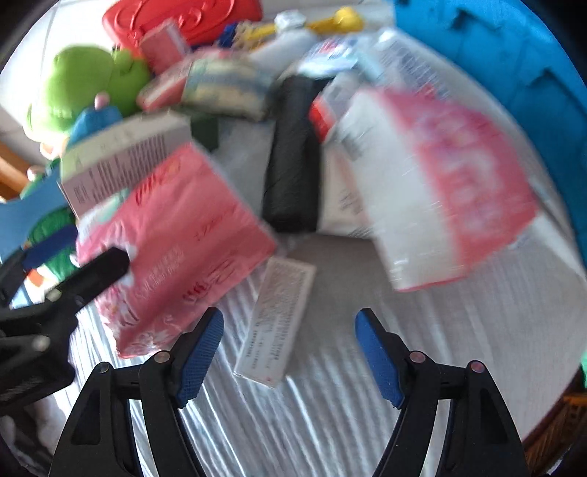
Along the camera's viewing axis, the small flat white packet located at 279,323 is 12.5 centimetres out.
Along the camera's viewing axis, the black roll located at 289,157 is 13.4 centimetres out.
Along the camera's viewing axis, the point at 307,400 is 11.4 centimetres out.
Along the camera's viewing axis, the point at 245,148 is 17.9 centimetres out.
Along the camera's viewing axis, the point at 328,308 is 12.8 centimetres out.
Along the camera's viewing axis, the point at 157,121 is 13.9 centimetres out.
